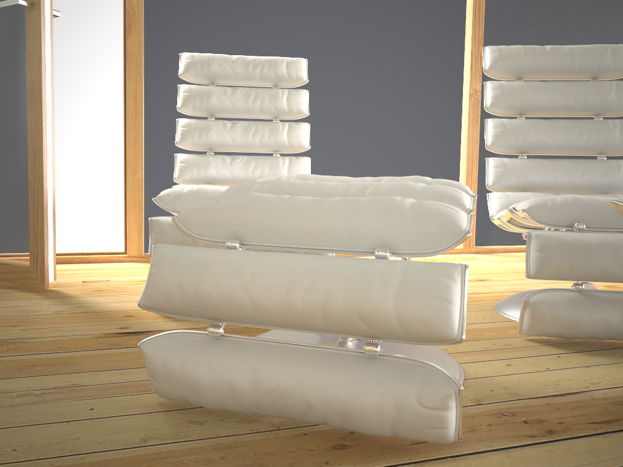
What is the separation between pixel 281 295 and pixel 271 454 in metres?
0.24

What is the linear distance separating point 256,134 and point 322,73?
80cm

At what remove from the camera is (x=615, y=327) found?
1401 mm

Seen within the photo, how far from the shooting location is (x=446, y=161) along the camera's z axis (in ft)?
10.3

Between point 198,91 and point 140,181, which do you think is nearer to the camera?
point 198,91

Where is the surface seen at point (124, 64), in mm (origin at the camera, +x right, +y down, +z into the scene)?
(-901, -818, 2598)

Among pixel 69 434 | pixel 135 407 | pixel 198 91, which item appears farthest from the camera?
pixel 198 91

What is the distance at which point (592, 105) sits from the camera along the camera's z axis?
201 centimetres

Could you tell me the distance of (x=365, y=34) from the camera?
2921 mm

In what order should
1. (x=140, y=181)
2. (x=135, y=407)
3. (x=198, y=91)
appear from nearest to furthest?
1. (x=135, y=407)
2. (x=198, y=91)
3. (x=140, y=181)

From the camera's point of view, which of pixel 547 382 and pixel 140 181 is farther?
pixel 140 181

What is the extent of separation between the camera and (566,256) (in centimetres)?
137

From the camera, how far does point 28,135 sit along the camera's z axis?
1.92 meters

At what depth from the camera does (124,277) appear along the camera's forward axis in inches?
89.4

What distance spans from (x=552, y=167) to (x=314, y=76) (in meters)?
1.38

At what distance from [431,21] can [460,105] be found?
0.50m

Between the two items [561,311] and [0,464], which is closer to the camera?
[0,464]

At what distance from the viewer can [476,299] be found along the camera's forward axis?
6.49 ft

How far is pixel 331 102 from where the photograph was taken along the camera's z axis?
2904mm

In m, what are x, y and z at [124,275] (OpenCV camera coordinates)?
(-0.79, 0.18, 2.31)

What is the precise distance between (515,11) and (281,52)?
1469 millimetres

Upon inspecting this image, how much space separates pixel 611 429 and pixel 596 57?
158 centimetres

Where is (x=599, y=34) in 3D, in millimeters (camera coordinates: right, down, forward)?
(1808, -1254, 3378)
